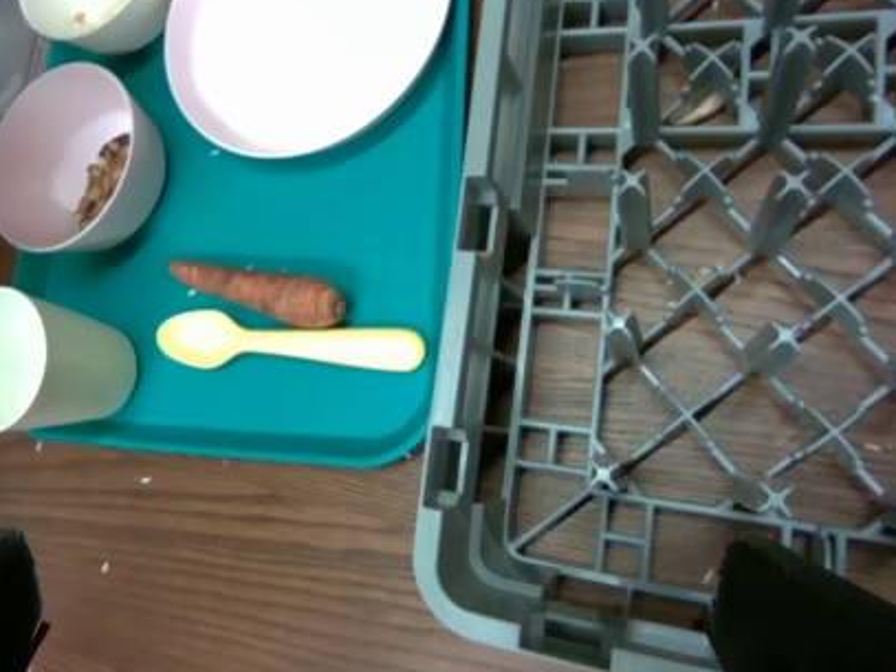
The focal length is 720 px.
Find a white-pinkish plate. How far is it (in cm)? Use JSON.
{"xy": [309, 5], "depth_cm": 43.4}
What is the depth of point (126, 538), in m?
0.425
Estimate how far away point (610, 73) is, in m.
0.362
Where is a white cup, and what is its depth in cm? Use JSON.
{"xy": [36, 369], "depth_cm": 36.2}
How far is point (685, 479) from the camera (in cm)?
31.3
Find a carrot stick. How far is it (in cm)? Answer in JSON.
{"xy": [296, 298], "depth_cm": 37.6}
